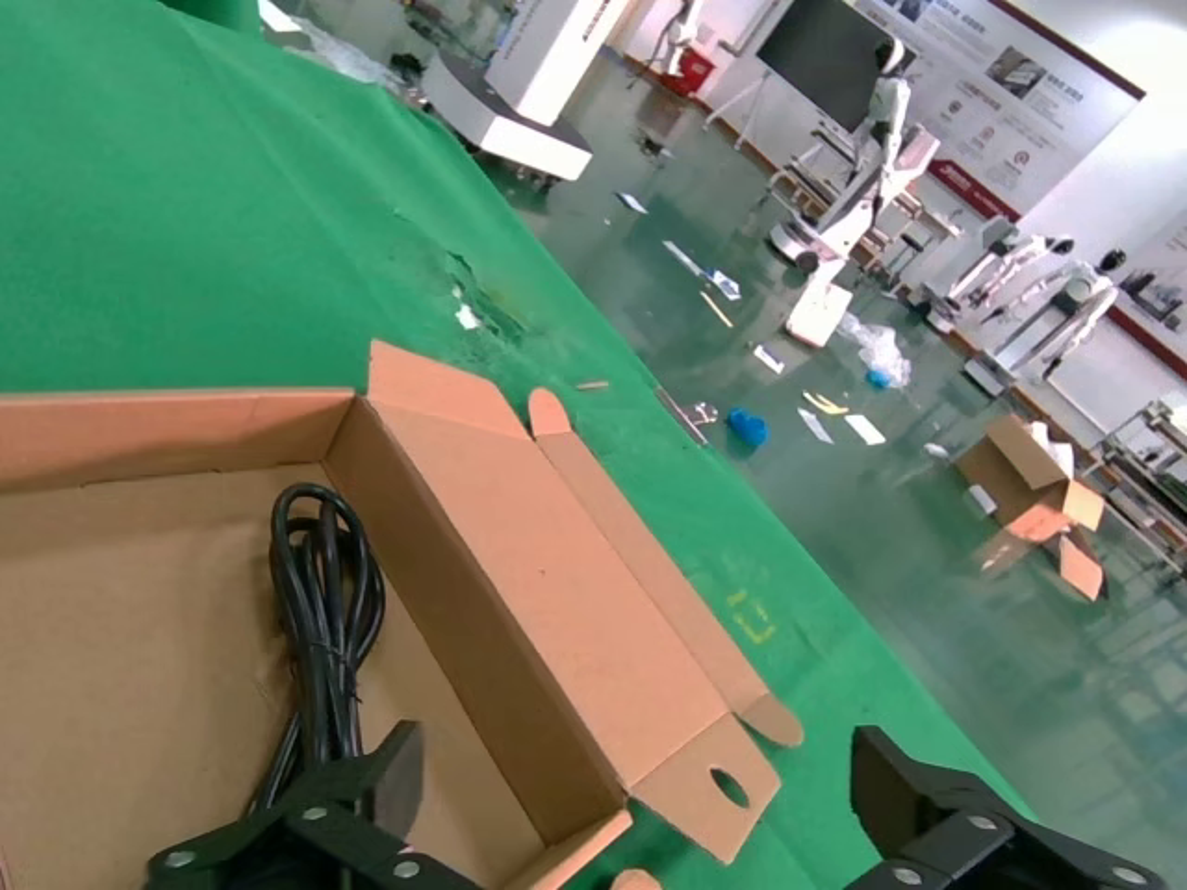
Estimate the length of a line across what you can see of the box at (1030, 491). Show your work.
True span ≈ 59.3 cm
Opposite edges: (979, 443), (1067, 526)
Span in pixels = √((1067 − 979)² + (526 − 443)²) = 121 px
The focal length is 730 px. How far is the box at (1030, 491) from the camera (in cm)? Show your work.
Distance = focal length × true span / span in pixels = 730 × 59.3 / 121 = 357.8 cm
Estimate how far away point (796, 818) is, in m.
0.422
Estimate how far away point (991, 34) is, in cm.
602.4
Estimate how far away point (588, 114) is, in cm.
481.1
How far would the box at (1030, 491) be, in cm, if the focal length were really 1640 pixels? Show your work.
Distance = focal length × true span / span in pixels = 1640 × 59.3 / 121 = 803.7 cm
